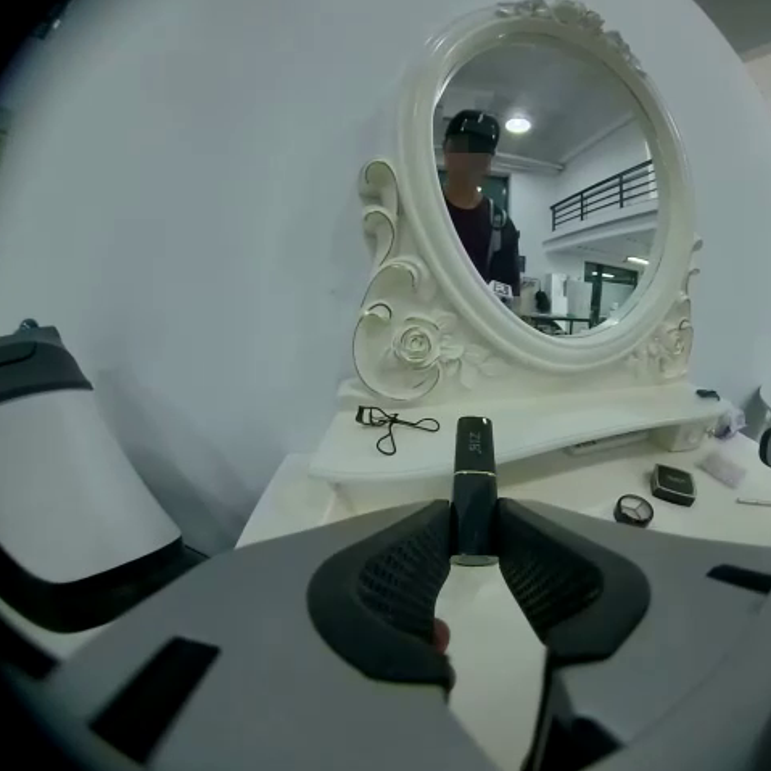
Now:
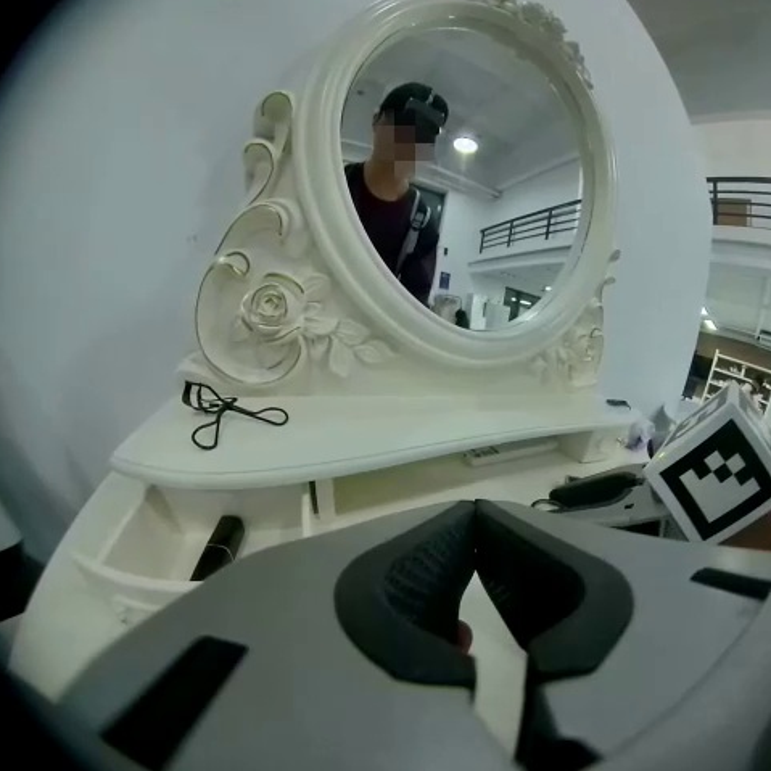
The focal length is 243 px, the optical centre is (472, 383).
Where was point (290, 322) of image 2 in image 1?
[432, 354]
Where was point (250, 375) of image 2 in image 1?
[400, 394]
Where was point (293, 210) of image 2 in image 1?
[419, 265]
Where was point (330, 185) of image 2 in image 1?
[445, 240]
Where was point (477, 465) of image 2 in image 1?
[578, 455]
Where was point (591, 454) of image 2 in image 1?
[680, 444]
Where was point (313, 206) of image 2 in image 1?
[435, 260]
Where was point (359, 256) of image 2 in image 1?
[478, 295]
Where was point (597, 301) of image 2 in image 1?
[684, 294]
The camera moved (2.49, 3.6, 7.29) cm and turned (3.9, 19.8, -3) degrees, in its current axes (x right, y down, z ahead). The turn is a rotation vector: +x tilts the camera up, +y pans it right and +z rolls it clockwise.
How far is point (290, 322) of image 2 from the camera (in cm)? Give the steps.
In image 1: (432, 354)
Lens distortion: too large to triangulate
Depth ≈ 20.5 cm
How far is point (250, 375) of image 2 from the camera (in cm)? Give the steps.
In image 1: (400, 394)
Lens distortion: too large to triangulate
Depth ≈ 20.6 cm
